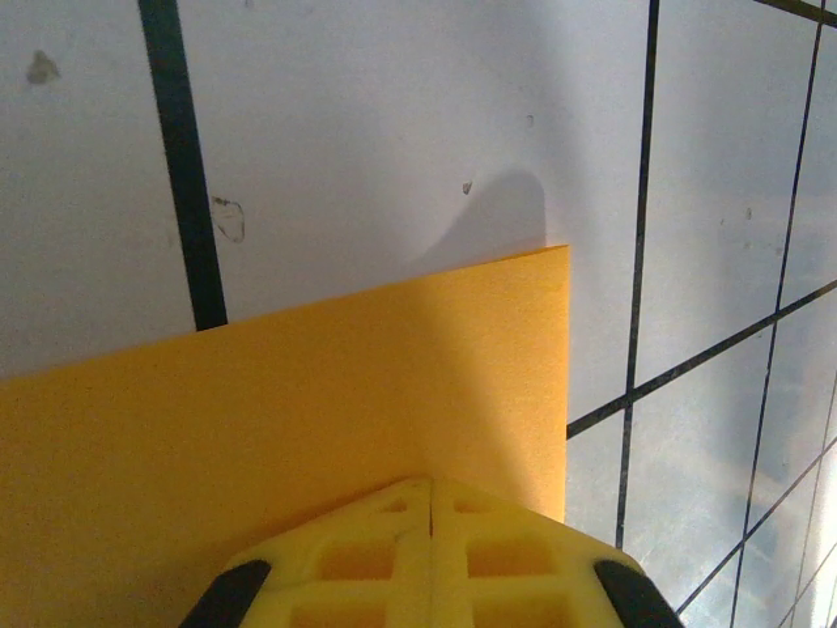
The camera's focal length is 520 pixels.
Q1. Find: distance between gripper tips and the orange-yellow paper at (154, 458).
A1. 0.048 meters.

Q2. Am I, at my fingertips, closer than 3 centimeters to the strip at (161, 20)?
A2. No.

